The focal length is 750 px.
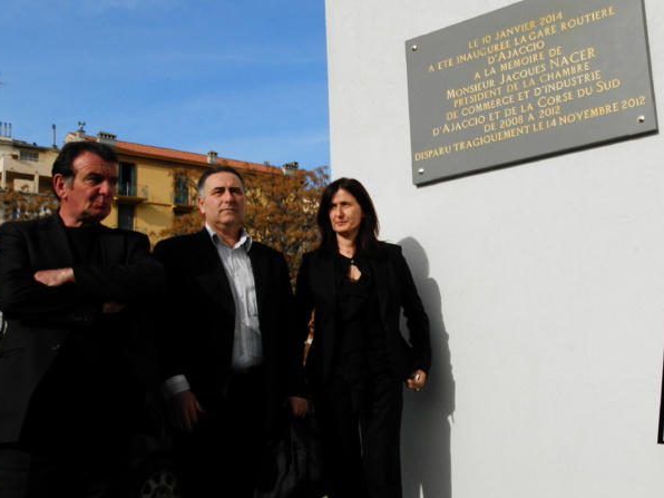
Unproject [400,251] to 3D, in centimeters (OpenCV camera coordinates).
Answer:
(34, 1, 362)

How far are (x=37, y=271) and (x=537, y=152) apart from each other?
85.8 inches

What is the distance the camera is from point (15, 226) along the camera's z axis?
2.73 metres

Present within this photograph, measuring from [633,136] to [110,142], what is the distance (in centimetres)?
4475

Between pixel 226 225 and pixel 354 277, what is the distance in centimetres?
63

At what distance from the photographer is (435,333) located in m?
3.76

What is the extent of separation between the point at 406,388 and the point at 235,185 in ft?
4.50

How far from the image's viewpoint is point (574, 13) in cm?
337

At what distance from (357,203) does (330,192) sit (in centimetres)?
14

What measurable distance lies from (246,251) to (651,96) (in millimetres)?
1891

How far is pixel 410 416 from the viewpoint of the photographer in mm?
3777

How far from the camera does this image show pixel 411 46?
4011 millimetres

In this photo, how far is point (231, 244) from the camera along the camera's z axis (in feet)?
11.1

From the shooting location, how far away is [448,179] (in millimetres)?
3801

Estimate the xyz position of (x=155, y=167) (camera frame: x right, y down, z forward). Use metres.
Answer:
(-10.93, -5.07, 47.72)

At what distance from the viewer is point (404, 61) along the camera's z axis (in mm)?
4045

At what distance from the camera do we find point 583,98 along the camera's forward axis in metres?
3.28

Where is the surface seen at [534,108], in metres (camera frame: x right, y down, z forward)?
(0.96, -0.66, 3.46)
